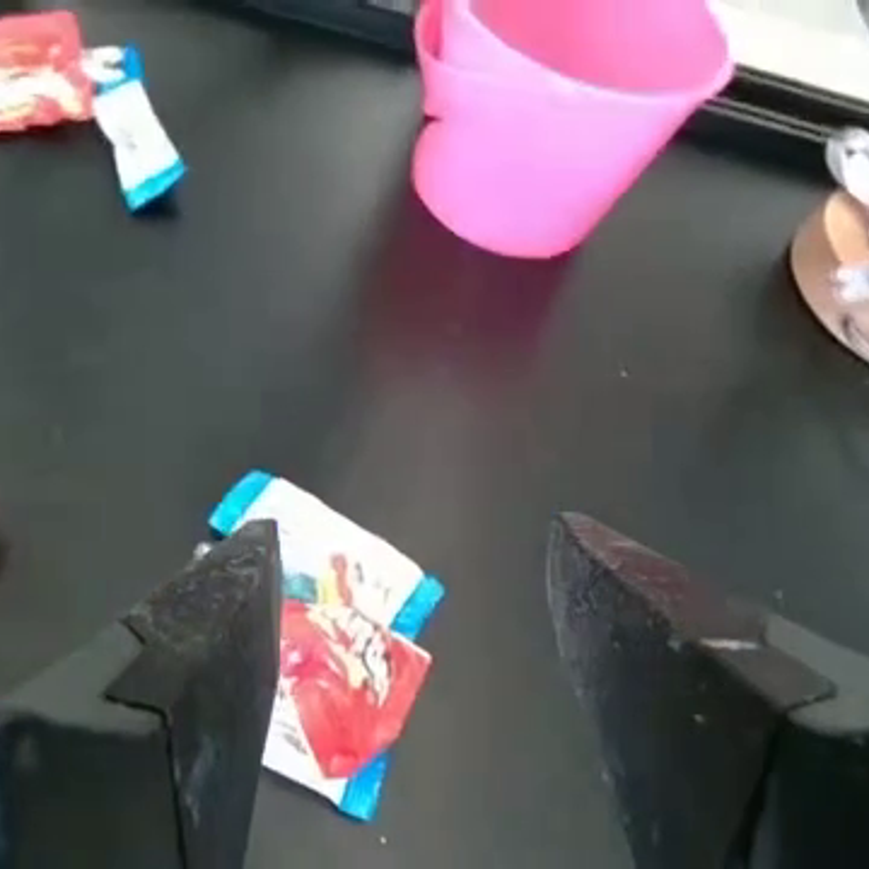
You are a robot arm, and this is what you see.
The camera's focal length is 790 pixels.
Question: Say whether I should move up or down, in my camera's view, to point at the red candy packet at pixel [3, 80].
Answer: up

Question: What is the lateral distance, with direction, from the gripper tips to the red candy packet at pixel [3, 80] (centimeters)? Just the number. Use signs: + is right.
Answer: -18.9

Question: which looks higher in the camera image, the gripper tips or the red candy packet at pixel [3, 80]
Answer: the red candy packet at pixel [3, 80]

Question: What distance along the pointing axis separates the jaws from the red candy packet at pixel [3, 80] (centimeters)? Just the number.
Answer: 36.3

